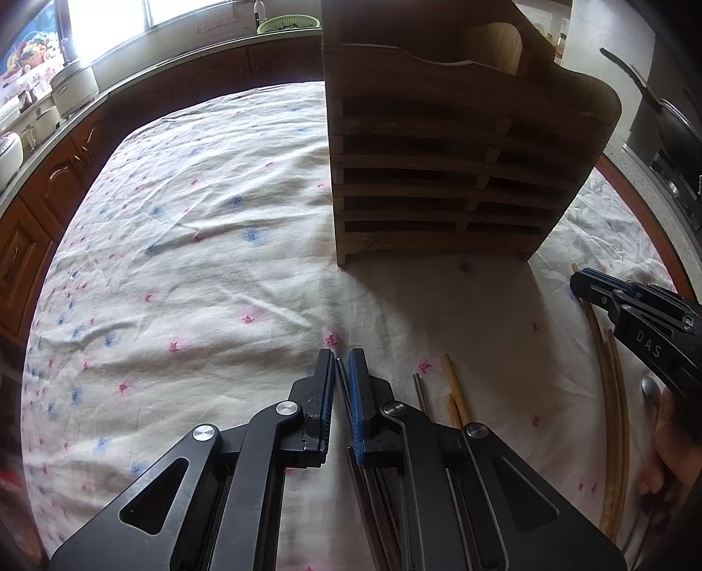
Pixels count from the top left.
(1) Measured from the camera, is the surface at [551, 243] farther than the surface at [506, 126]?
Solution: Yes
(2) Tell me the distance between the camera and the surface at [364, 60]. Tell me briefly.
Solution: Around 6.3 cm.
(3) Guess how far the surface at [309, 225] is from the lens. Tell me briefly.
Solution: 17.1 cm.
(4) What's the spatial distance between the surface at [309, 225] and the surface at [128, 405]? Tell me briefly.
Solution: Roughly 15.8 cm in a straight line.
